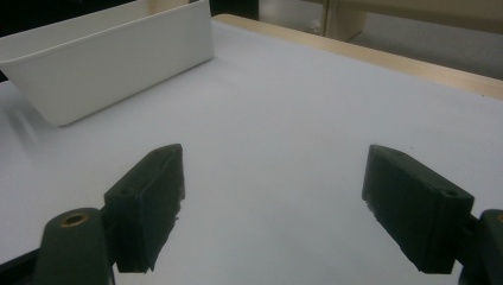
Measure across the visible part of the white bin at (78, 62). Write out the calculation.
Real size ≈ 25.3 cm
Edge pixels: (17, 85), (211, 32)
Size in the image = √((211 - 17)² + (85 - 32)²) = 201 px
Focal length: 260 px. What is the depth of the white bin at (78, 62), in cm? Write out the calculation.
Depth = focal length × real size / size in the image = 260 × 25.3 / 201 = 32.7 cm
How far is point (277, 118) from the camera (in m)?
0.311
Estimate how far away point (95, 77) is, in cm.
32.3
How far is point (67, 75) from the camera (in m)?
0.301
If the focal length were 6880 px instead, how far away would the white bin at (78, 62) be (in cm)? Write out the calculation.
Depth = focal length × real size / size in the image = 6880 × 25.3 / 201 = 866.0 cm
